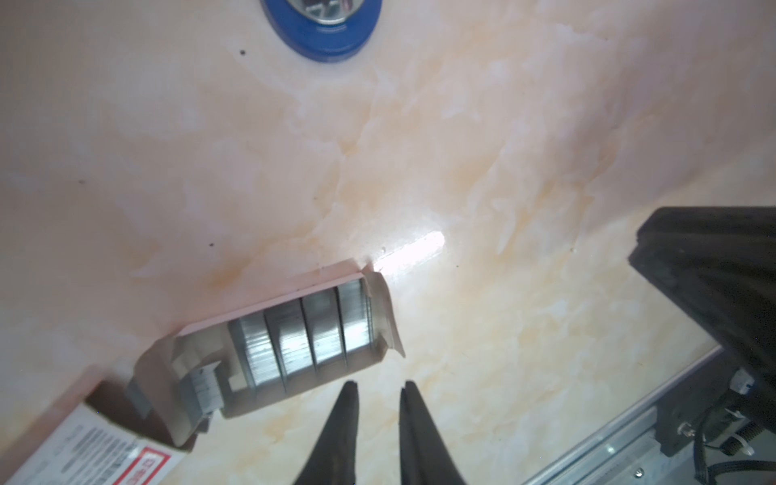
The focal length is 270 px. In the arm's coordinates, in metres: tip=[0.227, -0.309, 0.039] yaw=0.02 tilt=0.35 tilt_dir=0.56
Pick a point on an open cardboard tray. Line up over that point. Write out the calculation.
Open cardboard tray: at (380, 310)
Spot straight below the gripper: (354, 342)
Gap right in the image ~ 0.011 m
Gap up in the image ~ 0.014 m
Image right, in the arm's axes = (cos(yaw), sin(yaw)) = (cos(0.02), sin(0.02)) = (1.000, 0.020)
Image up, in the arm's axes = (-sin(yaw), cos(yaw)) = (-0.020, 1.000)
Move = gap right * image right + gap up * image up = 0.011 * (1.000, 0.020) + 0.014 * (-0.020, 1.000) = (0.011, 0.014) m
Goal = tip + move = (0.227, -0.309) + (0.011, 0.014) = (0.238, -0.295) m
Length of the move = sqrt(0.011**2 + 0.014**2) = 0.018 m
Lined up before moving (within 0.02 m)? 0.018 < 0.02, so yes
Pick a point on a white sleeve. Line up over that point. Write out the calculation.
White sleeve: at (84, 445)
Spot straight below the gripper: (354, 342)
Gap right in the image ~ -0.094 m
Gap up in the image ~ -0.010 m
Image right, in the arm's axes = (cos(yaw), sin(yaw)) = (cos(0.02), sin(0.02)) = (1.000, 0.020)
Image up, in the arm's axes = (-sin(yaw), cos(yaw)) = (-0.020, 1.000)
Move = gap right * image right + gap up * image up = -0.094 * (1.000, 0.020) + (-0.010) * (-0.020, 1.000) = (-0.094, -0.012) m
Goal = tip + move = (0.227, -0.309) + (-0.094, -0.012) = (0.133, -0.321) m
Length of the move = sqrt((-0.094)**2 + (-0.012)**2) = 0.095 m
Lined up before moving (within 0.02 m)? 0.095 >= 0.02, so no
